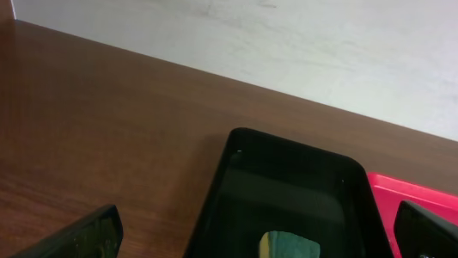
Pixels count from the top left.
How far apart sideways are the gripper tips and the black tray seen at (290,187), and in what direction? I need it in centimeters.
right: 4.1 centimeters
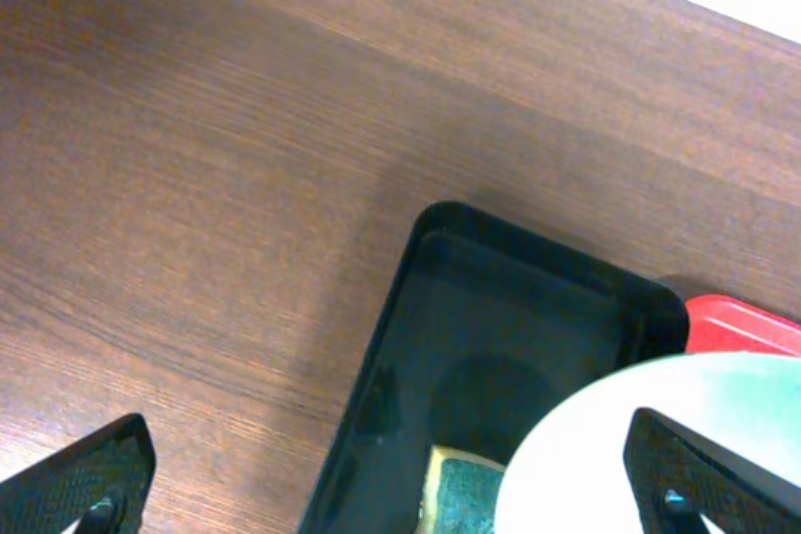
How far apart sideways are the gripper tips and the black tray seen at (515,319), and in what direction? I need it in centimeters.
right: 8.5 centimeters
